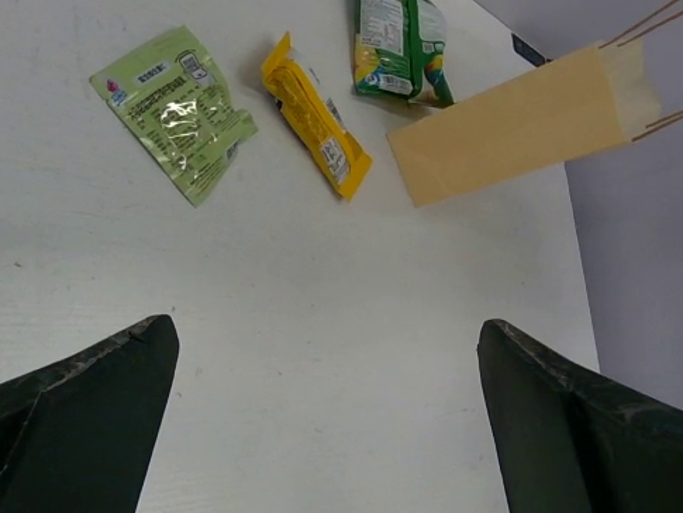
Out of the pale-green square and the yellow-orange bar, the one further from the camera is the yellow-orange bar.
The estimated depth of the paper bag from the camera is 46.8 cm.
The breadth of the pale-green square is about 10.1 cm.
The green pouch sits 55.8 cm from the camera.
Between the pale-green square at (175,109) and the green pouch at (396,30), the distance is 27.7 cm.
